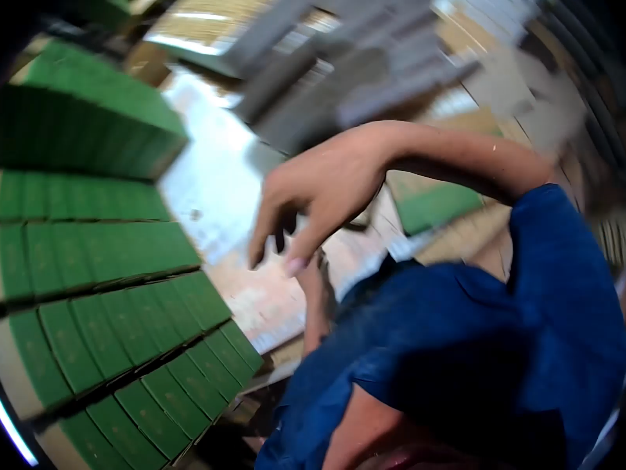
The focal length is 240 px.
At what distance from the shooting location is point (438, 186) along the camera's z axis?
0.614 m

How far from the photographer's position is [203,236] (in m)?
0.787

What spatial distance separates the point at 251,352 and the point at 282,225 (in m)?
0.705

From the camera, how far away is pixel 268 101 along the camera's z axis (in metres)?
0.349

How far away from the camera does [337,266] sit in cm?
70.0

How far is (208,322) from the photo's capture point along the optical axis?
644 millimetres

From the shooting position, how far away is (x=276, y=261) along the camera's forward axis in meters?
0.735

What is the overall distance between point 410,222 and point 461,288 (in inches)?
17.75

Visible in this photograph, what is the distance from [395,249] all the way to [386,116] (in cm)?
39.8

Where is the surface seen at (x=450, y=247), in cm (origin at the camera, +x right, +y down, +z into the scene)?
(43.2, 4.1, 66.9)

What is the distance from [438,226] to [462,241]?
110 millimetres

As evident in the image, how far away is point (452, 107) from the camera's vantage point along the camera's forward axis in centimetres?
59.1

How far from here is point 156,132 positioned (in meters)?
0.671

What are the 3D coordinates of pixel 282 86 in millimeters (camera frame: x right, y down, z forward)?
(-50, -241, 336)

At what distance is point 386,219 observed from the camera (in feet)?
2.181

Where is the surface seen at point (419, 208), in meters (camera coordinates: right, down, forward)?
(0.294, -0.073, 0.617)

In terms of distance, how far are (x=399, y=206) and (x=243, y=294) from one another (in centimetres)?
56.3
